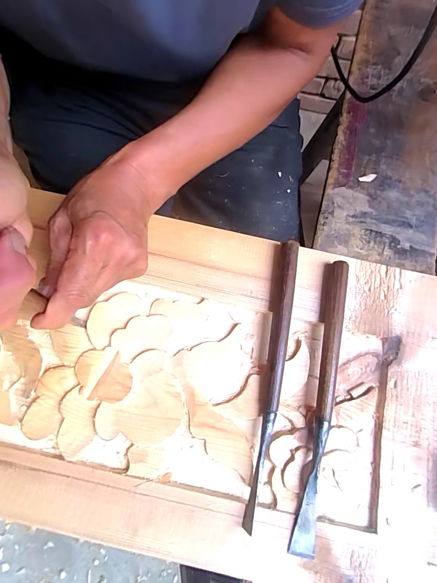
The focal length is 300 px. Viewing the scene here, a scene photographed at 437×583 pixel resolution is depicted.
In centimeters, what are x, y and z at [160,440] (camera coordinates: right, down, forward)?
(-5.2, 13.3, 27.0)

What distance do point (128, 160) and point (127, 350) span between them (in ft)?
0.573

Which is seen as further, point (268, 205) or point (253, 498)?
point (268, 205)

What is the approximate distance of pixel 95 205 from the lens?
23.3 centimetres

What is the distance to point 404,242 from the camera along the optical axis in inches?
14.76

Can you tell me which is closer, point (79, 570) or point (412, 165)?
point (412, 165)

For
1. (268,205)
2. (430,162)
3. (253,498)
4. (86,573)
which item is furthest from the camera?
(86,573)

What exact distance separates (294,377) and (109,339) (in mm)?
182

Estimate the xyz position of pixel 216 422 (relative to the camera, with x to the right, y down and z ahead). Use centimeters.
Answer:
(-0.2, 12.0, 27.8)

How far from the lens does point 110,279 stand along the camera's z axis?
247 millimetres

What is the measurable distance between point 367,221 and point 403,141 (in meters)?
0.150

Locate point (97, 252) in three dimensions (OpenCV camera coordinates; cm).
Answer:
(-8.8, -2.8, 22.2)

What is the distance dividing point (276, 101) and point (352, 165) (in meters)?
0.148

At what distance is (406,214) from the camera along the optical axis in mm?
388

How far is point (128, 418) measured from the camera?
27.6cm

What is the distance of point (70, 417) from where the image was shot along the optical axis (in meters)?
0.273

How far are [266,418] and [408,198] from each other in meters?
0.334

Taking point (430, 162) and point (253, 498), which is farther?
point (430, 162)

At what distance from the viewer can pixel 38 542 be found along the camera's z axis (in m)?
0.720

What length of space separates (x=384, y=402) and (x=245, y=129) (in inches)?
12.03

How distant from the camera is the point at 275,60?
0.291 m

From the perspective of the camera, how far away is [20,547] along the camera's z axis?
2.340 ft

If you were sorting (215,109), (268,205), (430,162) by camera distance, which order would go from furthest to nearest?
1. (430,162)
2. (268,205)
3. (215,109)
